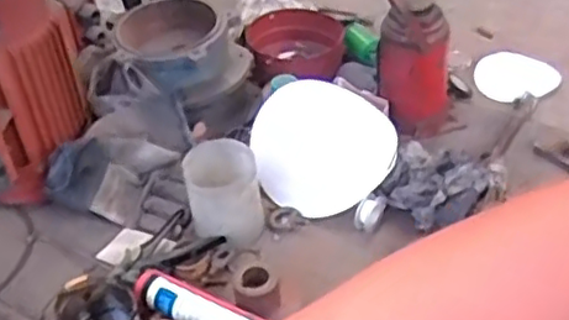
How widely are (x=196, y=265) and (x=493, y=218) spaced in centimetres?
89.4

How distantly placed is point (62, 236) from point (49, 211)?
6.1 cm

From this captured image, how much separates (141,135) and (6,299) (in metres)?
0.332

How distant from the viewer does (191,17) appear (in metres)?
1.456

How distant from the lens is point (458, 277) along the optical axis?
0.987 ft

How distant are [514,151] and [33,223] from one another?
0.858m

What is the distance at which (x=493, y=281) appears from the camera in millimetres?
294

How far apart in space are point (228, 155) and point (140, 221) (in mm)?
207

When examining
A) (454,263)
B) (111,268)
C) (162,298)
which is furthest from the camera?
(111,268)

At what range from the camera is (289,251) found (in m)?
1.234

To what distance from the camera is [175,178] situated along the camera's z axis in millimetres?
1279

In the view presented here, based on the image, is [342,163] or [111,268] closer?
[111,268]

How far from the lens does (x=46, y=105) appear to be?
4.090ft

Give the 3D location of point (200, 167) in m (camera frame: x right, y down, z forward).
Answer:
(-0.133, 0.012, 1.200)

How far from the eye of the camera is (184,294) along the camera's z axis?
1052mm

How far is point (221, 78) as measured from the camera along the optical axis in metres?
1.333

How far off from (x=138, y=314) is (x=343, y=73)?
0.751 meters

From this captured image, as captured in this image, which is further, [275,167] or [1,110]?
[275,167]

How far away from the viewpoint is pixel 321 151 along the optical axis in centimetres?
134.9

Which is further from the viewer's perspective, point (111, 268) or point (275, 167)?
point (275, 167)

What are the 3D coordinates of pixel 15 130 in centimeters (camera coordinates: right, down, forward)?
(-42.8, -4.7, 121.6)

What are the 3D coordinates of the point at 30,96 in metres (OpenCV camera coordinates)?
(-0.406, -0.101, 1.218)

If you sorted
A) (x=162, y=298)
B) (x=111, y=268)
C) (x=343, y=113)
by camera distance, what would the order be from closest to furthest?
(x=162, y=298)
(x=111, y=268)
(x=343, y=113)
